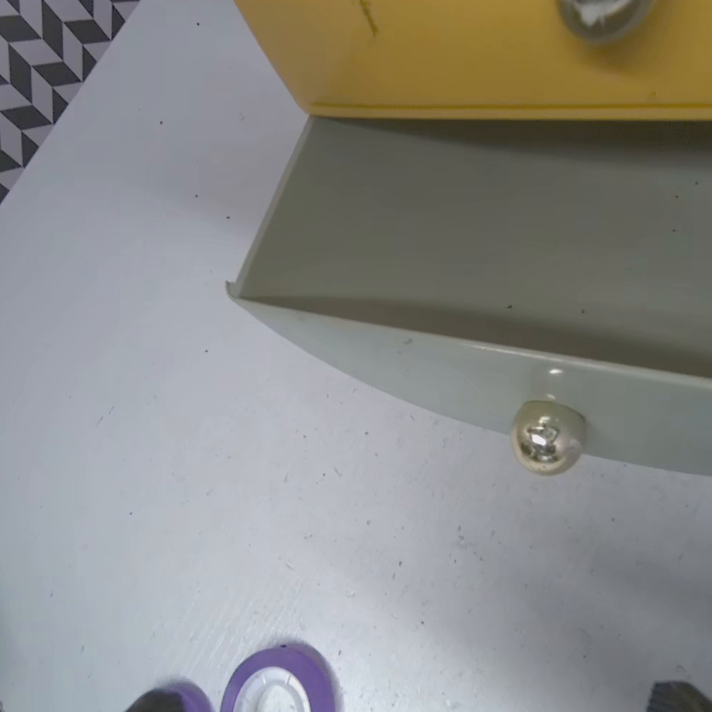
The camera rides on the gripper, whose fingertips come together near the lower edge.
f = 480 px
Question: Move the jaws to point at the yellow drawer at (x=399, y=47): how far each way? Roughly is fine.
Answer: 2 millimetres to the right, then 116 millimetres up

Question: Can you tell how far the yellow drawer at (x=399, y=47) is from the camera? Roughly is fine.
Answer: Around 133 millimetres

